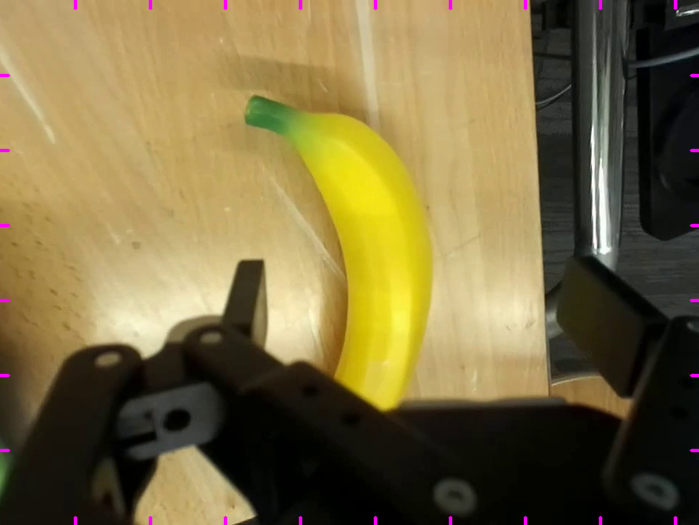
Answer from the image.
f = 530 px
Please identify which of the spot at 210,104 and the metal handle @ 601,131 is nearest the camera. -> the spot at 210,104
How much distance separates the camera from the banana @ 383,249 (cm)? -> Somewhere near 22.2cm.
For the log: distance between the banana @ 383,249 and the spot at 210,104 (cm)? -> My estimate is 8.8cm.
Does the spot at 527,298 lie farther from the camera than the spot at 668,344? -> yes
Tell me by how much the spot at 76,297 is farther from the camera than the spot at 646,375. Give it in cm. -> by 12.5cm
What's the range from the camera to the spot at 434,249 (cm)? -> That's 24.7cm.
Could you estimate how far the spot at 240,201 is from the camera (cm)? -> That's 21.7cm.
